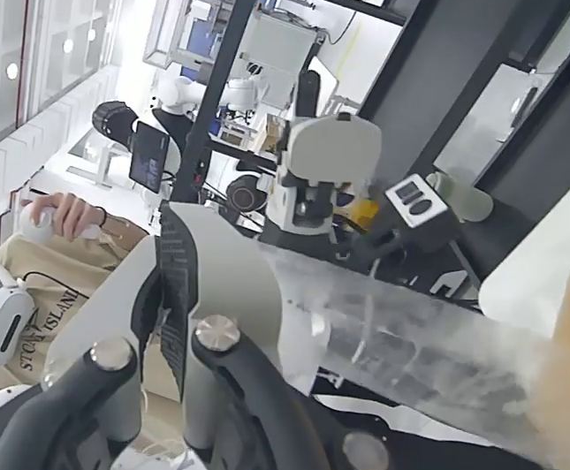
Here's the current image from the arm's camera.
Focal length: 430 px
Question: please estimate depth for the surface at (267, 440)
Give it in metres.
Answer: About 0.07 metres

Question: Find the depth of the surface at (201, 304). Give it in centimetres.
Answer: About 9 centimetres

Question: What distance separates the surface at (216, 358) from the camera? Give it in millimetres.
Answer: About 85 millimetres

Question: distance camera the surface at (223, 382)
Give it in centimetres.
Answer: About 8 centimetres

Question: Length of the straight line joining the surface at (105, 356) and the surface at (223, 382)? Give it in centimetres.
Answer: About 2 centimetres

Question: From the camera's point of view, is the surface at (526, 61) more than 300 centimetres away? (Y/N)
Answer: N

